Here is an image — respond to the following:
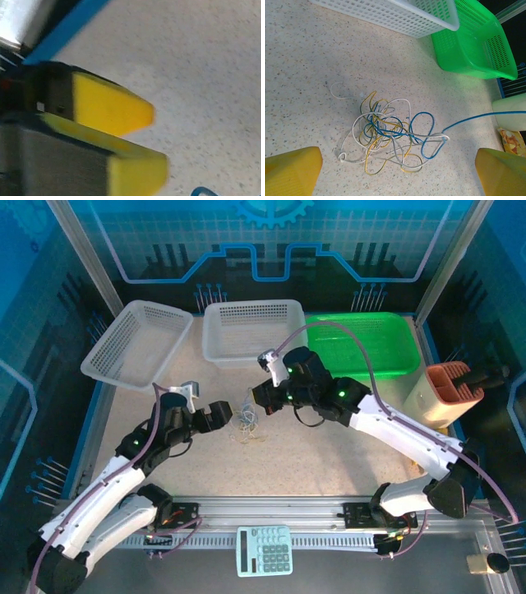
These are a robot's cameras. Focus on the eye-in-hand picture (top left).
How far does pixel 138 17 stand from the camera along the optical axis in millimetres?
563

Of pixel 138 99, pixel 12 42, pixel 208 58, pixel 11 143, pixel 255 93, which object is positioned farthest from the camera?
pixel 208 58

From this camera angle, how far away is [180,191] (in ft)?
1.30

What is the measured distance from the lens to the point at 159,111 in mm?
460

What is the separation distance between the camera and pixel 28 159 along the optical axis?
148mm

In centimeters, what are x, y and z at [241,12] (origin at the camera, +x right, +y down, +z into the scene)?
(14.4, -11.1, 45.8)

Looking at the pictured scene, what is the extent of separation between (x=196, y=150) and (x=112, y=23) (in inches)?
10.76

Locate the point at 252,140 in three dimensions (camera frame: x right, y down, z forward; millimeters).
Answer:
(130, 45, 374)

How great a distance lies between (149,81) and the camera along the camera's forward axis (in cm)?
49.1

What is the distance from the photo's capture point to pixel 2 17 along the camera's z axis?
18.3cm

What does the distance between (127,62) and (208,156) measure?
7.82 inches

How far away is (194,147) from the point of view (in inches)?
16.14

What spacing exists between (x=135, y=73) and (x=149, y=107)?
0.820 feet

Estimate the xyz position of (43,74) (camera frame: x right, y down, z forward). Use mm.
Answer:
(-56, -15, 251)

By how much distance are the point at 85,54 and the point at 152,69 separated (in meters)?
0.14

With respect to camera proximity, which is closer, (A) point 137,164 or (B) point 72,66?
(A) point 137,164

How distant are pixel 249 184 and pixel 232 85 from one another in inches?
4.75

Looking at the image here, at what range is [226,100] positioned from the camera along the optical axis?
41.4 centimetres

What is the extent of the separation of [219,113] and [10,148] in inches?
11.81

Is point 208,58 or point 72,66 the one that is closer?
point 72,66

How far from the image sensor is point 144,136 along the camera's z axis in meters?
0.46

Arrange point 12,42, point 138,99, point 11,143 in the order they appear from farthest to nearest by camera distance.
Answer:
point 138,99 > point 12,42 > point 11,143

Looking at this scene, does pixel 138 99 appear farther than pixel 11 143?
Yes
